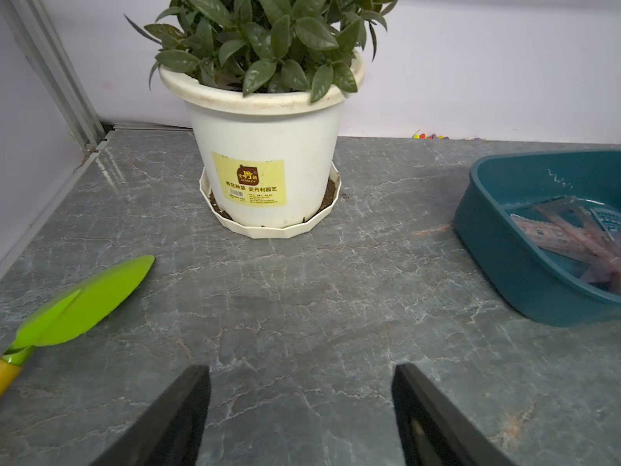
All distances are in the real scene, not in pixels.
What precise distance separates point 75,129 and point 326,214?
15.34 inches

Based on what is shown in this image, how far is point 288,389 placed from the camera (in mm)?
195

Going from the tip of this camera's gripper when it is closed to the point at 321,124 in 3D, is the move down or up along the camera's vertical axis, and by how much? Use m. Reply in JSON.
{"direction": "up", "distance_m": 0.128}

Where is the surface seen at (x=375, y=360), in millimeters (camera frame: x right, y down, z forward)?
(52, 96, 214)

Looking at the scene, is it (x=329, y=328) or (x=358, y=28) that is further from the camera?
(x=329, y=328)

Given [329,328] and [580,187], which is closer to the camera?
[329,328]

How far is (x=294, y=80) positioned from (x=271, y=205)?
110mm

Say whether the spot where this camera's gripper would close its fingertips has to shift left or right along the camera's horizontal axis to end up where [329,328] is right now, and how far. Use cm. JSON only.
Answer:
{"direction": "right", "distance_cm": 2.1}

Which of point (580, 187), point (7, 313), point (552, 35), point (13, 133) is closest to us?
point (7, 313)

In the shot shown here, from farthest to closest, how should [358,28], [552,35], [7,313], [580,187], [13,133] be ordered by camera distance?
1. [552,35]
2. [580,187]
3. [13,133]
4. [7,313]
5. [358,28]

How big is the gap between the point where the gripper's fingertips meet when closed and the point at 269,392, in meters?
0.117

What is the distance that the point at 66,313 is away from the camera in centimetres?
18.6

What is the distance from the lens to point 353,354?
0.705 feet

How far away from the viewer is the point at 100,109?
0.387 m

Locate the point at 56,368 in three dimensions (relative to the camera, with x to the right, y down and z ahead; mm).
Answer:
(-193, 96, 188)

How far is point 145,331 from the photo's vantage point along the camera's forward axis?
0.210 m

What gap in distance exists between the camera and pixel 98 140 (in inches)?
15.71

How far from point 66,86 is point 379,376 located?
1.659 ft

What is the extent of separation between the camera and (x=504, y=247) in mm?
239

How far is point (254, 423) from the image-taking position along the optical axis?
0.589 feet

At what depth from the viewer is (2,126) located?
27.3cm

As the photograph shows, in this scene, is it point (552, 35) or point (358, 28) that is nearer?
point (358, 28)

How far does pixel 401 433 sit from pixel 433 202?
29.4 cm

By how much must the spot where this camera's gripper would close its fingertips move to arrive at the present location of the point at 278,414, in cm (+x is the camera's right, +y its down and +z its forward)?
(-1.7, 7.0, 8.9)

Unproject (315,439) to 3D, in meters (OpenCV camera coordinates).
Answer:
(0.003, 0.130, 0.178)

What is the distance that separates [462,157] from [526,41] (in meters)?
0.169

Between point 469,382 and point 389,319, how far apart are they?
69 mm
